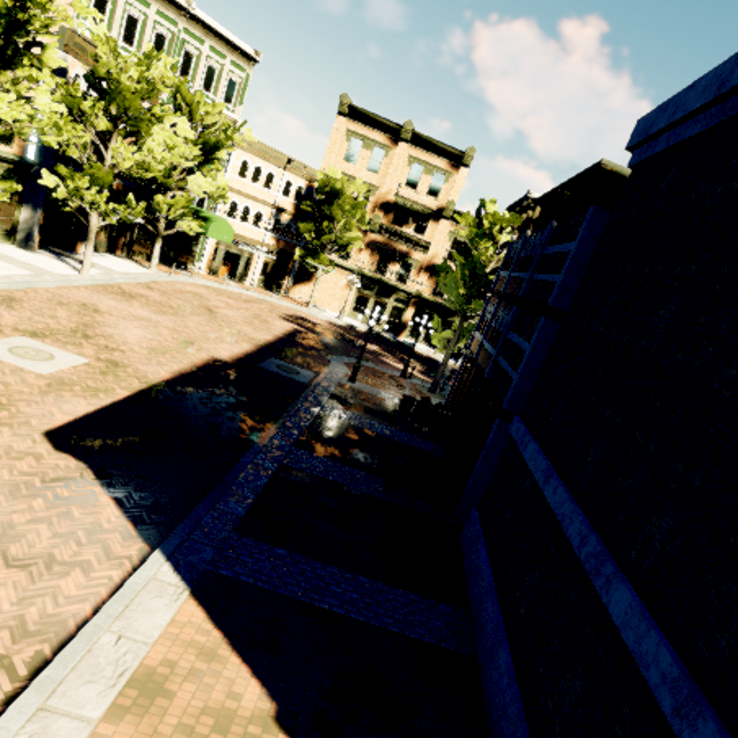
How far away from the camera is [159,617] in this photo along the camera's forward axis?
7620mm

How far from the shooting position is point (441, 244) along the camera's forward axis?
42230 millimetres

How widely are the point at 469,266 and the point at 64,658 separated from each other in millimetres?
22047

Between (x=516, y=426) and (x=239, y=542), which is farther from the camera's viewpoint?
(x=516, y=426)

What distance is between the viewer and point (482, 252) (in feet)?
86.4

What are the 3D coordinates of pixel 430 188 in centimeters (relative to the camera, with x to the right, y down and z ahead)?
(503, -1399, 4169)

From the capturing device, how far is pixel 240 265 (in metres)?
40.6

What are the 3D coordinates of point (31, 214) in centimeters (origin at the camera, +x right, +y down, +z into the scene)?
(-1523, -694, 2623)

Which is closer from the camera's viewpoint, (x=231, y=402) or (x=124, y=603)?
(x=124, y=603)

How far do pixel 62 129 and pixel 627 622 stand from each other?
84.2 ft

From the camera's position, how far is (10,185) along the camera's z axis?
59.4 feet

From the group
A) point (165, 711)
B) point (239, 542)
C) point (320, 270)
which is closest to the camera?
point (165, 711)

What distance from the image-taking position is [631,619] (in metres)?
5.13

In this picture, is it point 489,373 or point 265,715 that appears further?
point 489,373

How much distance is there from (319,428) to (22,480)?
859 cm

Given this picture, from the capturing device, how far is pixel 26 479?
1004 centimetres

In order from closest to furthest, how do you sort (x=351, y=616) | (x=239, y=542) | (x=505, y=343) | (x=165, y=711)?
(x=165, y=711) → (x=351, y=616) → (x=239, y=542) → (x=505, y=343)

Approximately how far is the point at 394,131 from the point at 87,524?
3838cm

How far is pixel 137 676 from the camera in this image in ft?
21.8

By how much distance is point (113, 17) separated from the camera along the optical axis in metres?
29.2

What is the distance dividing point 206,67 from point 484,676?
1426 inches

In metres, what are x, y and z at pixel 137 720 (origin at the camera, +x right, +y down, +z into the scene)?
(-2.65, 4.10, 6.09)

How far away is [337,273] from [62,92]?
77.3ft
